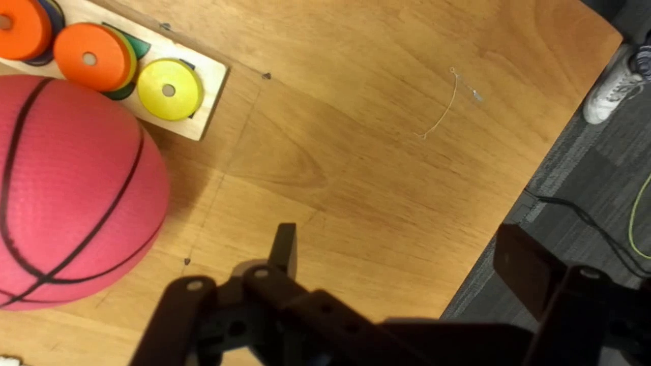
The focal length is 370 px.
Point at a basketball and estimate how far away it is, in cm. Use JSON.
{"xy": [84, 192], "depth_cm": 16.1}
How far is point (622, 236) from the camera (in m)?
1.583
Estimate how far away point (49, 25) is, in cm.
20.2
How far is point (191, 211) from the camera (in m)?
0.277
